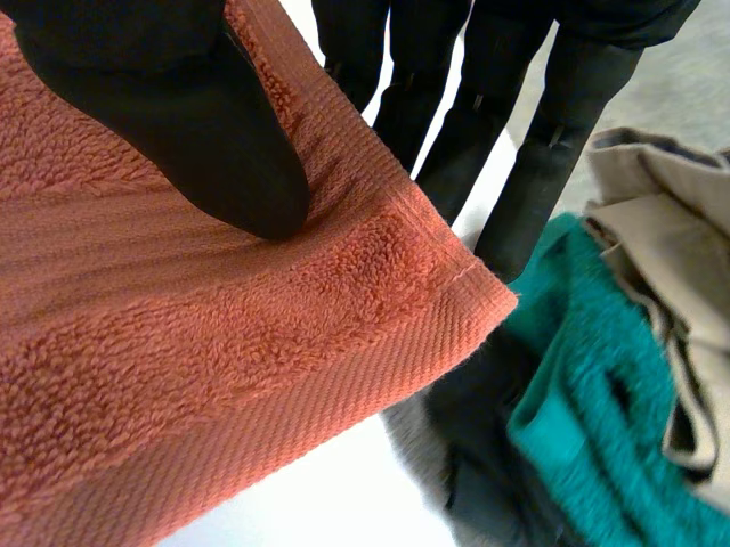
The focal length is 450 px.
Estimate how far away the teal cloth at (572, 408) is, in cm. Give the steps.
True size: about 5.7 cm
Edge pixels: (510, 433), (668, 371)
Size in pixels = sqrt((668 - 510)^2 + (433 - 371)^2) = 170 px
Distance from the camera = focal length * true size / size in pixels = 450 * 5.7 / 170 = 15.1 cm
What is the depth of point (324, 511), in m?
0.184
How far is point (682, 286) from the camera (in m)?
0.167
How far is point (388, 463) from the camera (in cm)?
21.9
